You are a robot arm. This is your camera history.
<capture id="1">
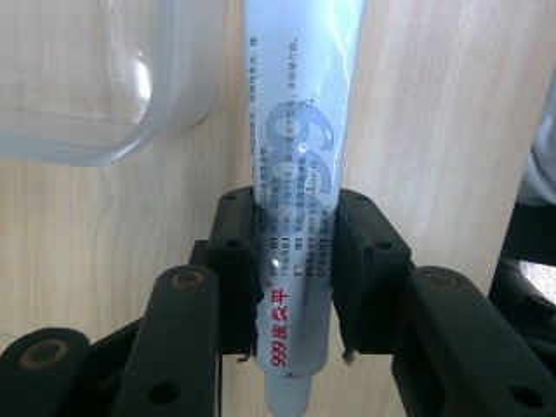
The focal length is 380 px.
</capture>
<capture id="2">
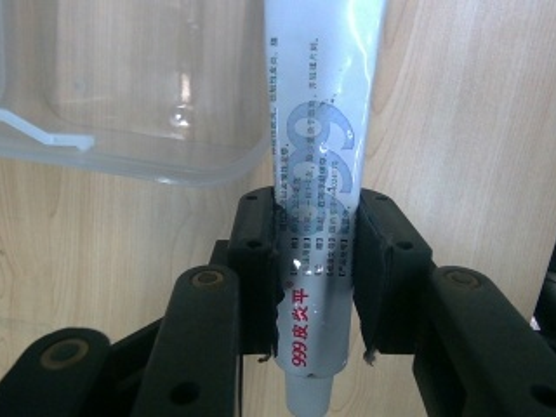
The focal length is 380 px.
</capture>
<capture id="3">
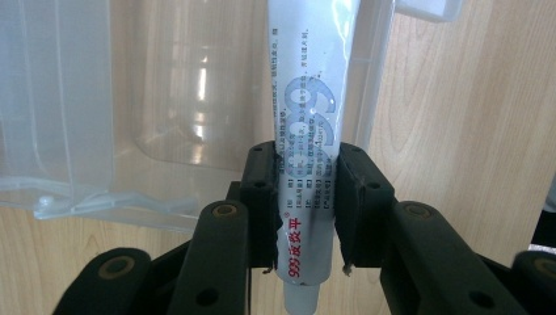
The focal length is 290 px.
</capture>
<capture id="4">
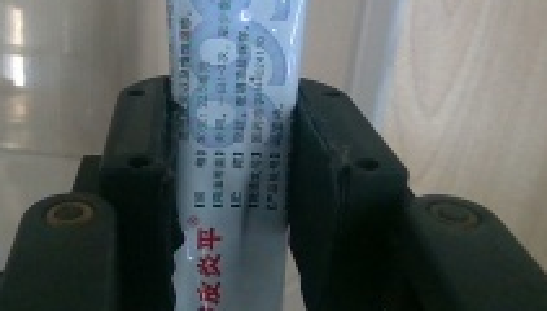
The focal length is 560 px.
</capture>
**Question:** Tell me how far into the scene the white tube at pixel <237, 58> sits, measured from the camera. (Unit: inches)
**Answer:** 3.5 inches

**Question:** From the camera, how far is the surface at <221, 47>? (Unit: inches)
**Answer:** 3.5 inches

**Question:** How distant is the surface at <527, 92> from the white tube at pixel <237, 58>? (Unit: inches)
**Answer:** 6.8 inches

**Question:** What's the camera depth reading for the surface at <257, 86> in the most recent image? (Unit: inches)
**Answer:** 3.6 inches

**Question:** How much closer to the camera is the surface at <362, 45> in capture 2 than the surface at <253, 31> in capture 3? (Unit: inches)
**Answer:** 5.6 inches

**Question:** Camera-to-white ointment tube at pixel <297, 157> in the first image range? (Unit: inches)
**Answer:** 3.4 inches

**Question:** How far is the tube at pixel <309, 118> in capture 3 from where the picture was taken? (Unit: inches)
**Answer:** 3.5 inches

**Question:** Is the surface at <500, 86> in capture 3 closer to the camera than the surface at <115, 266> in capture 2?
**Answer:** Yes

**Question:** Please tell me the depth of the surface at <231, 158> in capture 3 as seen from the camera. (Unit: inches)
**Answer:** 9.9 inches

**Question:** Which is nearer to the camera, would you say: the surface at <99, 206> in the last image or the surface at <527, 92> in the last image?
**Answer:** The surface at <99, 206> in the last image

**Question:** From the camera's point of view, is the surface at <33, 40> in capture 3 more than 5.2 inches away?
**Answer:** Yes

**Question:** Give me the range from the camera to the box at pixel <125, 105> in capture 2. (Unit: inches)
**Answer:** 10.2 inches

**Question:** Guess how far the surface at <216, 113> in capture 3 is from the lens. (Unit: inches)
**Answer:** 9.5 inches

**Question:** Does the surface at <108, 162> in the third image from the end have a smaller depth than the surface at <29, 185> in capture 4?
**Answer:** No

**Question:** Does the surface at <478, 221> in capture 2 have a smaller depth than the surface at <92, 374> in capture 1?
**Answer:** No

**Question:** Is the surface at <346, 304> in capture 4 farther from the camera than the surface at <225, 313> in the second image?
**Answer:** Yes

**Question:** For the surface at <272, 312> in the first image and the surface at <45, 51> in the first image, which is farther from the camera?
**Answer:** The surface at <45, 51> in the first image

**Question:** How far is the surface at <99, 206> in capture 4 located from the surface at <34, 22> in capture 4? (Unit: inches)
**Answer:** 6.3 inches

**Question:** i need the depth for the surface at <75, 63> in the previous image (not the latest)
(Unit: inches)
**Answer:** 9.5 inches

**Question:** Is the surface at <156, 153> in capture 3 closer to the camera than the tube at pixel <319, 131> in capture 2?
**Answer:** No

